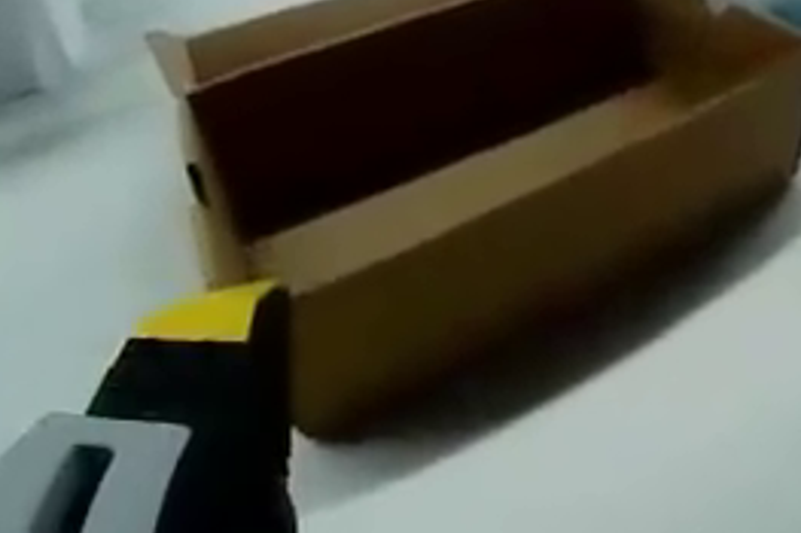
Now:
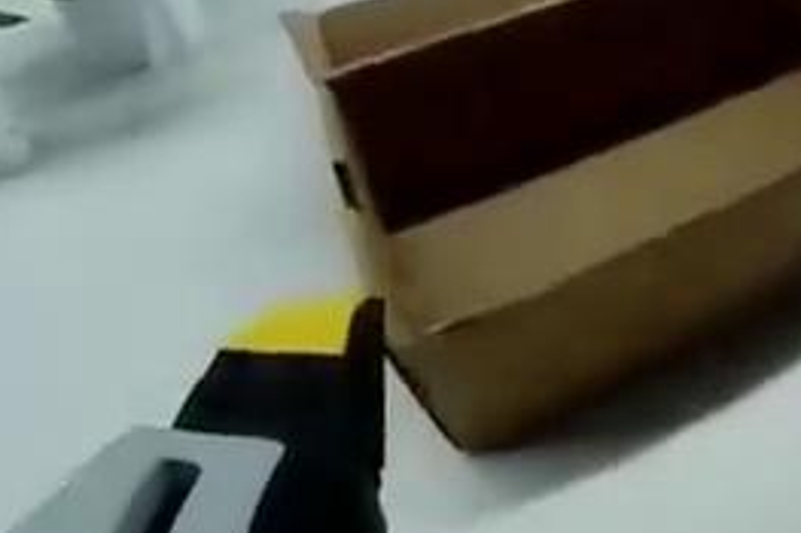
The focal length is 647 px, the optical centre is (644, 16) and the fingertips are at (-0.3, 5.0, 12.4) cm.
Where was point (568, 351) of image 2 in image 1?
[403, 343]
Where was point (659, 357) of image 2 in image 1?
[489, 348]
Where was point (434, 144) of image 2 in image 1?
[288, 155]
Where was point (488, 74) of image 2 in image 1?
[339, 90]
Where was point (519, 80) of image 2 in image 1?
[363, 94]
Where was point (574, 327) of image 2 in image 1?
[407, 319]
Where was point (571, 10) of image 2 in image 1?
[411, 29]
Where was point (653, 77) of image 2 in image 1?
[492, 92]
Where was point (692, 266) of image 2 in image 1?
[518, 259]
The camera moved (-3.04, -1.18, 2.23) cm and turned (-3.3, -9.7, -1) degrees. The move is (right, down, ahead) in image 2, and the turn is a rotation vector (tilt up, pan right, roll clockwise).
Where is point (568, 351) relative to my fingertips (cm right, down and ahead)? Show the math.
Same point in image 1: (403, 343)
Lens distortion: too large to triangulate
Estimated depth ≈ 20.4 cm
Right of the camera ≈ -2.7 cm
Down from the camera ≈ 11.8 cm
Offset = (right, down, depth) - fingertips = (-2.7, 11.8, 20.4) - (-0.3, 5.0, 12.4) = (-2.4, 6.8, 8.0) cm
Between the fingers? no
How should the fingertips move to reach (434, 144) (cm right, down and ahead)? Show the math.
Same point in image 1: (288, 155)
Lens distortion: too large to triangulate
Estimated depth ≈ 31.1 cm
Right of the camera ≈ -10.7 cm
Down from the camera ≈ 6.5 cm
Offset = (right, down, depth) - fingertips = (-10.7, 6.5, 31.1) - (-0.3, 5.0, 12.4) = (-10.4, 1.5, 18.7) cm
Between the fingers? no
